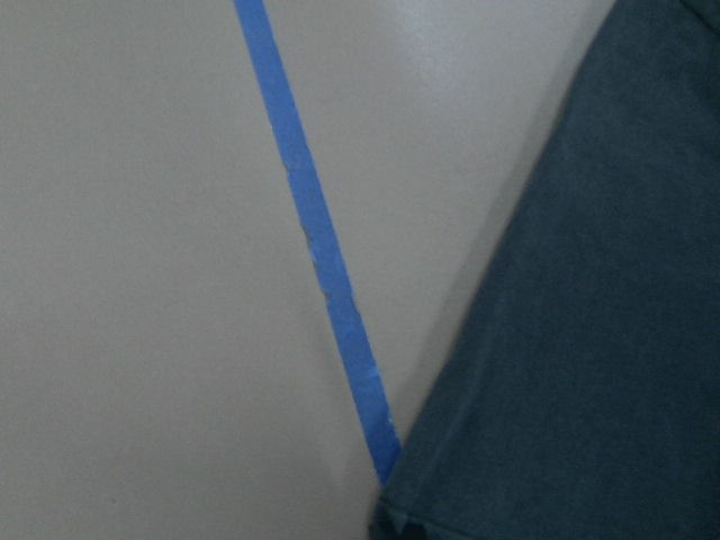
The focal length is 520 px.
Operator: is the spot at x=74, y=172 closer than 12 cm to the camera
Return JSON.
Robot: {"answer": false}
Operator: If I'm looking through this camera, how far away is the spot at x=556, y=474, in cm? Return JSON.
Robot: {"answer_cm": 17.0}
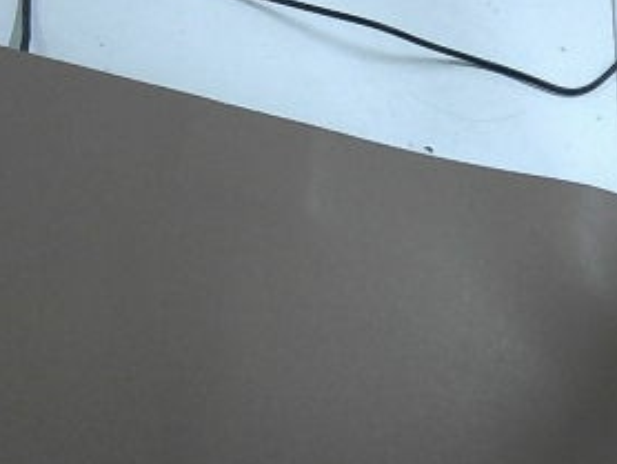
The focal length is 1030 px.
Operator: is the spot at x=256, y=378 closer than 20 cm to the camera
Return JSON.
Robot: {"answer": false}
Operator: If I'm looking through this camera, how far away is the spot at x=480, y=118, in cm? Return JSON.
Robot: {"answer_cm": 49.0}
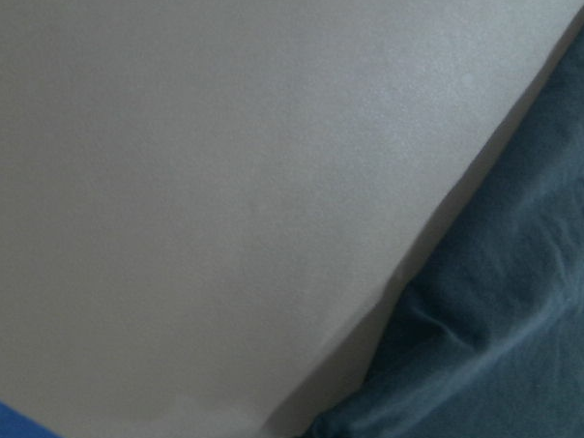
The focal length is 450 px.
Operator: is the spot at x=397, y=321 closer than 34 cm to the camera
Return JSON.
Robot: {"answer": true}
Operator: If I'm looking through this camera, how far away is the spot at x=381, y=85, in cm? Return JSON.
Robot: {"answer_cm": 16.0}
